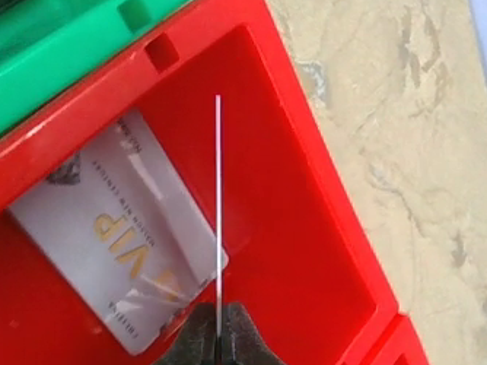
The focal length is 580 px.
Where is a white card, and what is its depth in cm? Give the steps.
Position in the image: (114, 218)
Endpoints: (71, 283), (186, 189)
Apparent size = √((186 - 71)² + (283 - 189)²) = 149 px
Physical size ≈ 5.5 cm
Distance = focal length · physical size / apparent size = 580 · 5.5 / 149 = 21.4 cm
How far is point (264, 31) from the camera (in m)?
0.142
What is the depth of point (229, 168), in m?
0.183
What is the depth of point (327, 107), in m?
0.274
